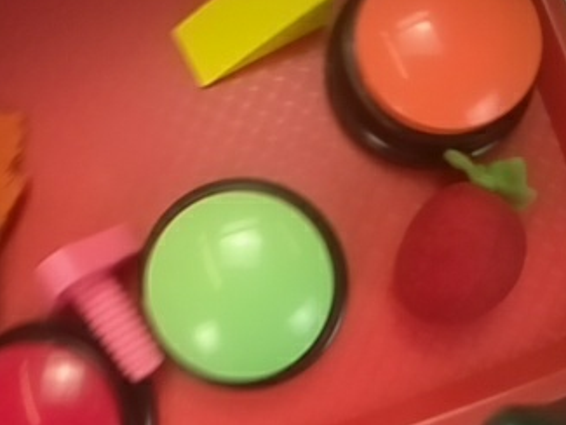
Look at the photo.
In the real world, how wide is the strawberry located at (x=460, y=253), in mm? 43 mm
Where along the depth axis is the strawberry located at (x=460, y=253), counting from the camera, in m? 0.203 m
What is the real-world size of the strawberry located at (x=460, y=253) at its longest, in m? 0.062 m
